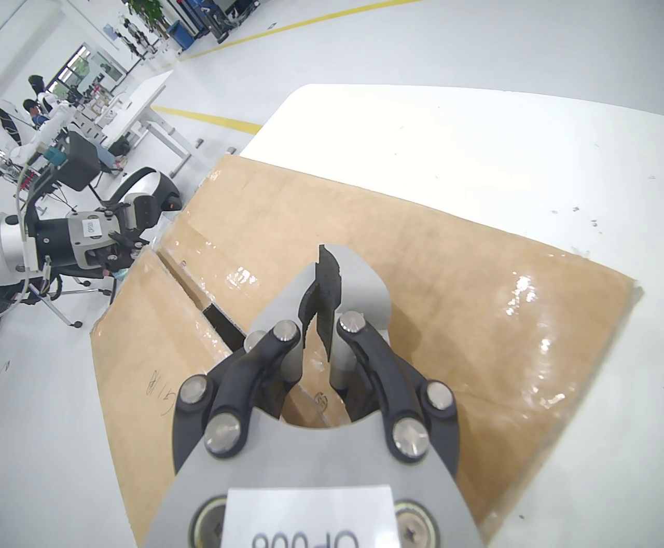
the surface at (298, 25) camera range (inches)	101
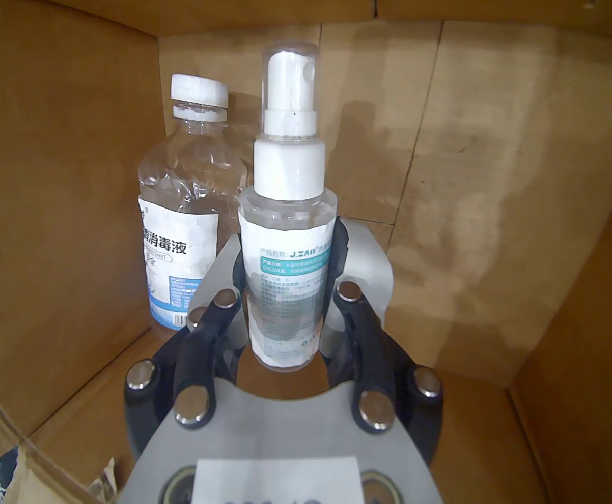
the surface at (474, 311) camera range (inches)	7
